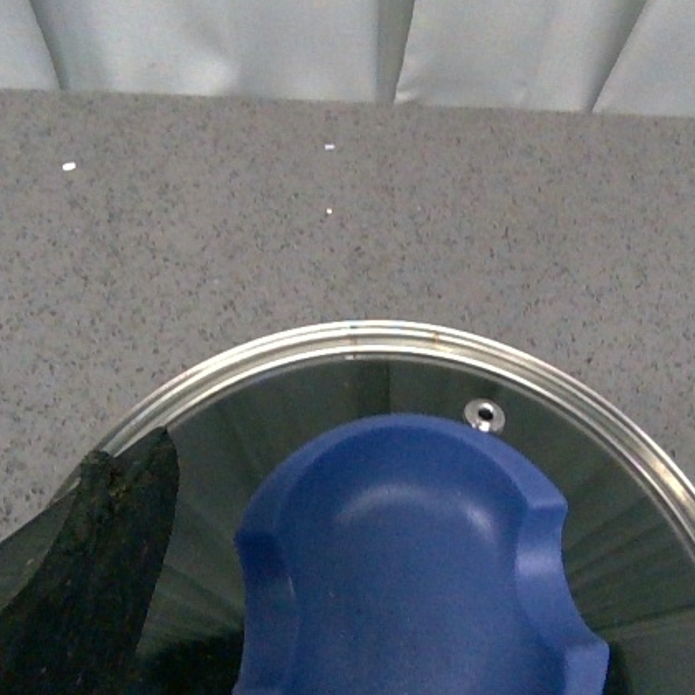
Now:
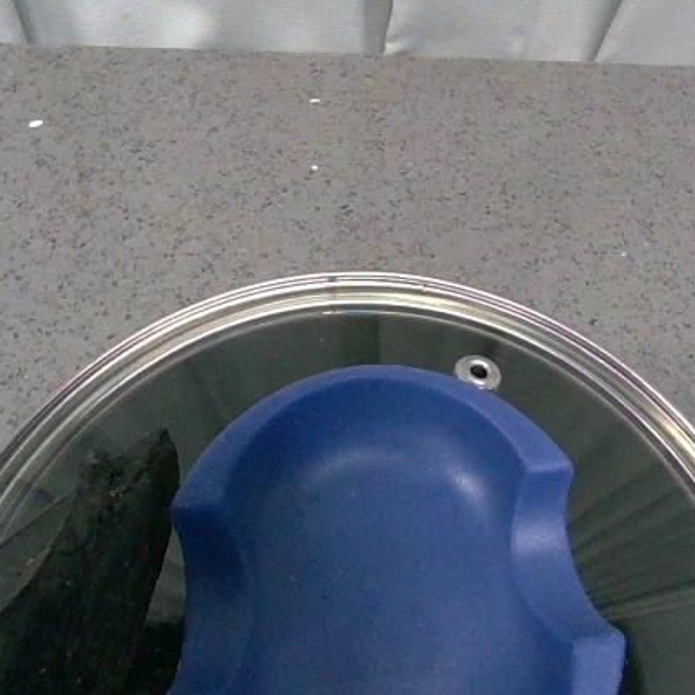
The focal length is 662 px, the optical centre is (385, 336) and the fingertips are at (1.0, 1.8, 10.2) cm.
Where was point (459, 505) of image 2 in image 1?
[471, 535]
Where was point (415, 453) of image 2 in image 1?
[433, 491]
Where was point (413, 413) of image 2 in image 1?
[431, 456]
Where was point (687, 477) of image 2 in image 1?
[671, 512]
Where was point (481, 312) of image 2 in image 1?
[486, 358]
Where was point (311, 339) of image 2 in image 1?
[332, 381]
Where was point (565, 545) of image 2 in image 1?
[561, 570]
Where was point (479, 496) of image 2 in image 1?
[487, 527]
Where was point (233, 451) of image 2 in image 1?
[283, 487]
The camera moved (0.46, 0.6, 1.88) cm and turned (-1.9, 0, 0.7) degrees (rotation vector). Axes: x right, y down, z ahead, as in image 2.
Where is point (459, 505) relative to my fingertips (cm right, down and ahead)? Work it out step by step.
Match in image 1: (471, 535)
Lens distortion: small, but the point shifts too little to triangulate reliably
Depth ≈ 8.8 cm
Right of the camera = (x - centre x) · depth / focal length = (459 - 385) · 8.8 / 662 = 1.0 cm
Down from the camera = (y - centre y) · depth / focal length = (505 - 336) · 8.8 / 662 = 2.2 cm
From the fingertips = (right, down, depth) - fingertips = (1.0, 2.2, 8.8) - (1.0, 1.8, 10.2) = (0.0, 0.4, -1.4) cm
Between the fingers? yes
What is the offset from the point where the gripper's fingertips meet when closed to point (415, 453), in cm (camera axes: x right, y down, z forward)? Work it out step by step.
Match in image 1: (433, 491)
Lens distortion: small, but the point shifts too little to triangulate reliably
Depth ≈ 9.2 cm
Right of the camera = (x - centre x) · depth / focal length = (415 - 385) · 9.2 / 662 = 0.4 cm
Down from the camera = (y - centre y) · depth / focal length = (453 - 336) · 9.2 / 662 = 1.6 cm
From the fingertips = (right, down, depth) - fingertips = (0.4, 1.6, 9.2) - (1.0, 1.8, 10.2) = (-0.6, -0.2, -1.0) cm
Between the fingers? yes
